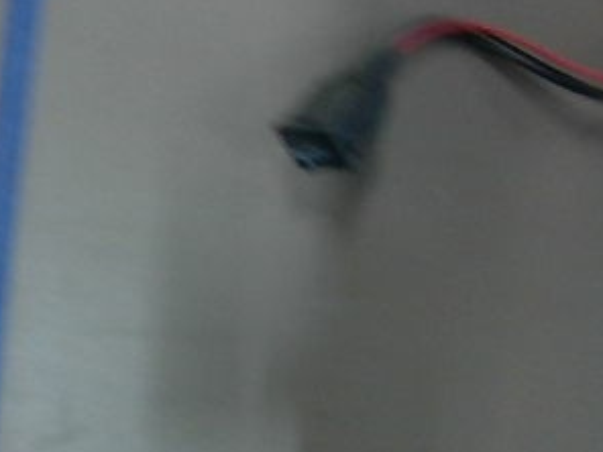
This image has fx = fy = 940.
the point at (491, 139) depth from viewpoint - 29 centimetres
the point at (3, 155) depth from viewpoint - 27 centimetres
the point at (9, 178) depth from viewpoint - 27 centimetres
